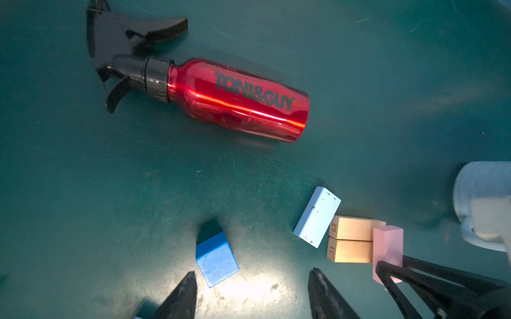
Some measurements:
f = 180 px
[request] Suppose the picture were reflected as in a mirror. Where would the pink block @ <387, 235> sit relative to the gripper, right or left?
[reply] left
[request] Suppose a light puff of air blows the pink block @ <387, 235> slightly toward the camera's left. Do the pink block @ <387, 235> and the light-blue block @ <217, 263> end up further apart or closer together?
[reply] closer together
